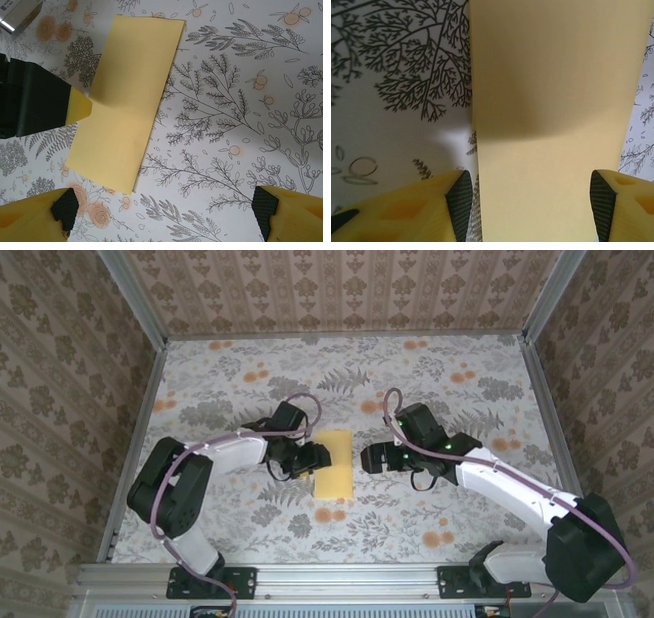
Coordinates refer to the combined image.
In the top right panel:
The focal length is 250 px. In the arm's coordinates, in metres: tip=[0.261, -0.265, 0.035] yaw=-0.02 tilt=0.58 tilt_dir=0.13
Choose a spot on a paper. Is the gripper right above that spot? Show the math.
Paper: pixel (556, 66)
Spot straight below the gripper: (505, 155)
Gap right in the image: about 0.026 m
Gap up in the image: about 0.038 m
Image right, in the arm's axes = (cos(yaw), sin(yaw)) = (cos(-0.02), sin(-0.02)) = (1.000, -0.020)
Image up, in the arm's axes = (-sin(yaw), cos(yaw)) = (0.020, 1.000)
Move = gap right * image right + gap up * image up = 0.026 * (1.000, -0.020) + 0.038 * (0.020, 1.000) = (0.027, 0.037) m
Target = tip + move = (0.261, -0.265) + (0.027, 0.037) = (0.288, -0.228) m
Length of the move = sqrt(0.027^2 + 0.037^2) = 0.046 m
Lined up (within 0.02 m)? 0.046 >= 0.02, so no
